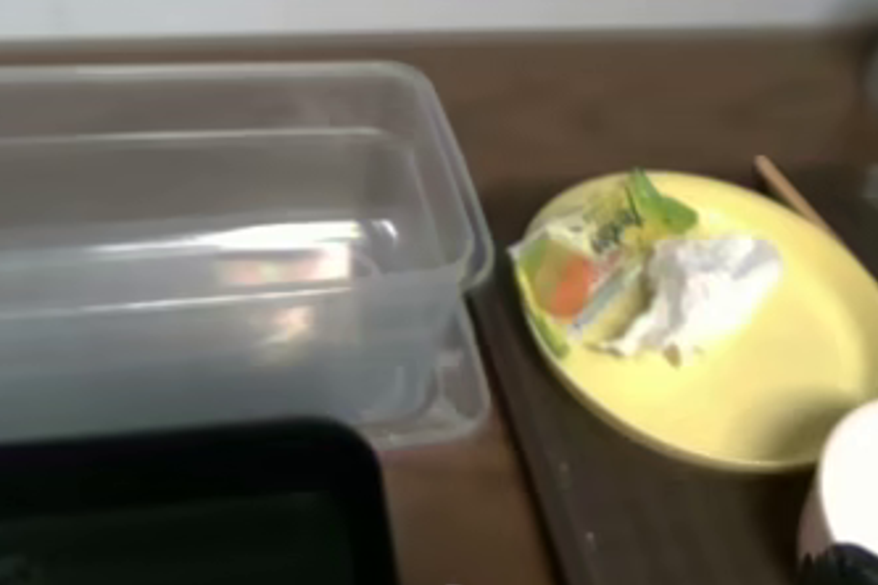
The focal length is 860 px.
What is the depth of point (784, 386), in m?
0.401
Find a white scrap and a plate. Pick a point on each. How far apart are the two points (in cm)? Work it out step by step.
White scrap: at (715, 275), depth: about 40.8 cm
Plate: at (739, 412), depth: about 39.0 cm
Gap in the image plane: about 6.3 cm
Depth gap = 40.8 - 39.0 = 1.8 cm
Total distance = sqrt(gap in the image plane^2 + depth gap^2) = sqrt(6.3^2 + 1.8^2) = 6.6 cm
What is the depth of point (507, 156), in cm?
50.4
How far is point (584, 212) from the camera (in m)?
0.433
